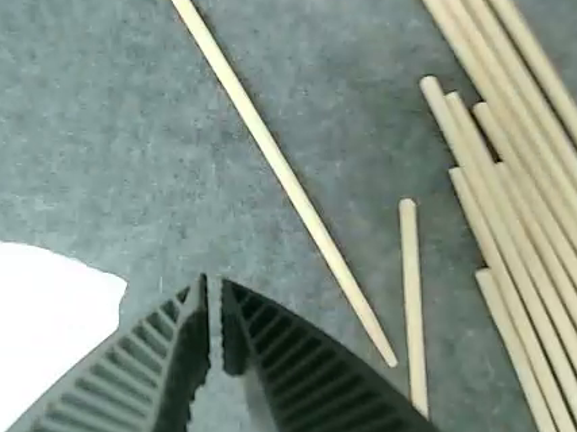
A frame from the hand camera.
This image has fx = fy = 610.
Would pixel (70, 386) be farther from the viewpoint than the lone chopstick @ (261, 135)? no
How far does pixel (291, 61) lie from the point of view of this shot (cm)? around 22.0 centimetres
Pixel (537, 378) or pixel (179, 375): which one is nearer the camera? pixel (179, 375)
